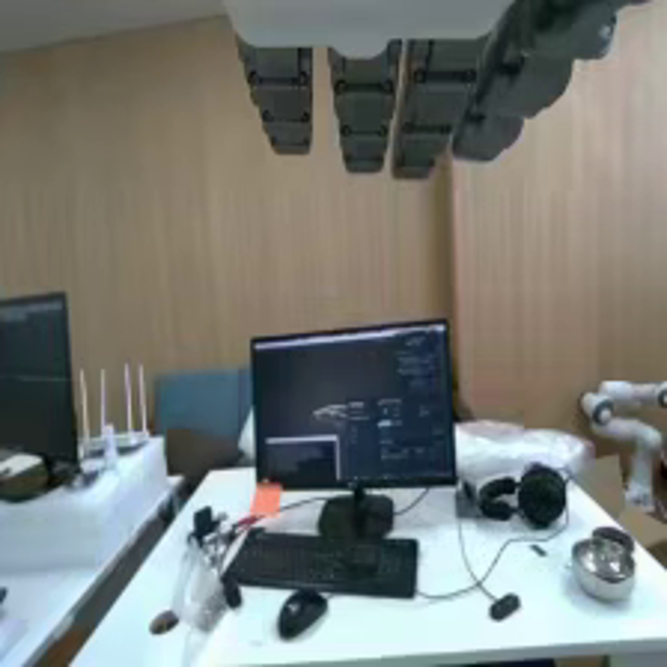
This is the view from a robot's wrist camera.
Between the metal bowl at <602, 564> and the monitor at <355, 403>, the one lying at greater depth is the monitor.
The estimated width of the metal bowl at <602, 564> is 109 mm.
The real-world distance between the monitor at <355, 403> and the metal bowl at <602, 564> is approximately 598 mm.
